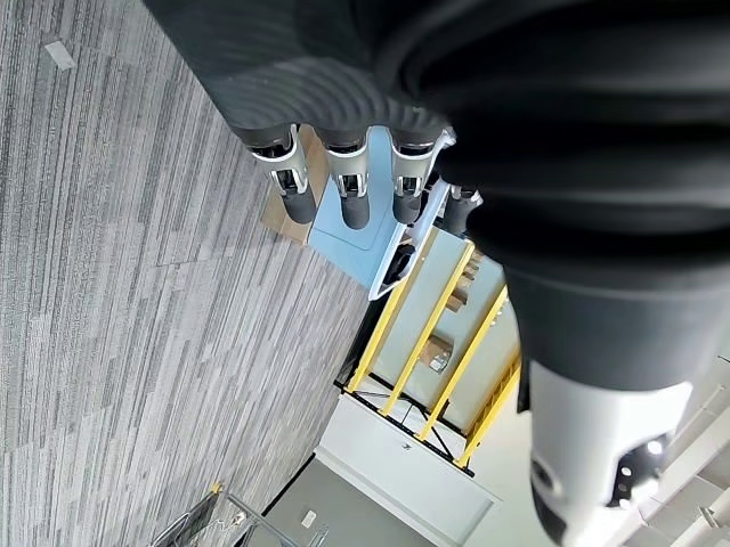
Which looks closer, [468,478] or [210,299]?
[210,299]

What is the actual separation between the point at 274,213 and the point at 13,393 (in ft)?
2.190

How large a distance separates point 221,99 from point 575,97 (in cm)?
8.3

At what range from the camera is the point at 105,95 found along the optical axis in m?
0.559

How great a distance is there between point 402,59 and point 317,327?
1805mm

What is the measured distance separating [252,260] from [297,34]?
1077 millimetres

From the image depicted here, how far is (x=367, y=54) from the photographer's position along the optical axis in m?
0.066

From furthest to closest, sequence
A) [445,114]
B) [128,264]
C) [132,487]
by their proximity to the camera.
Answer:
[132,487] > [128,264] > [445,114]

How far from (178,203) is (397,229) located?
1.579 ft

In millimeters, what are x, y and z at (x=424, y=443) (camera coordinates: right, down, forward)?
(368, 1055, 2511)

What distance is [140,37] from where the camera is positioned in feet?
1.823

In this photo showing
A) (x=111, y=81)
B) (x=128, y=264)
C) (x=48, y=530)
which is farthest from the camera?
(x=48, y=530)

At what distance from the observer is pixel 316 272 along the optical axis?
1507 mm

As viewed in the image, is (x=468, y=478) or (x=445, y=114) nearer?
(x=445, y=114)

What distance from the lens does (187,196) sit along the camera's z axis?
780 mm

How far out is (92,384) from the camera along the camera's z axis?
2.681ft

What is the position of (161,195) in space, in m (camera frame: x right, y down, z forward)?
(-0.429, -0.202, 0.728)

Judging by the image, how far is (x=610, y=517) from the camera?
0.076 m

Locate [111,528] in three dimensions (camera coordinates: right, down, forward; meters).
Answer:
(-0.817, 0.733, 1.110)

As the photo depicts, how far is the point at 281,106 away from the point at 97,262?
2.575ft

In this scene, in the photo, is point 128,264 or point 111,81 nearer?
point 111,81

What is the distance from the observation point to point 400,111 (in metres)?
0.089

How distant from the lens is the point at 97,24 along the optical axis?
50.3 centimetres
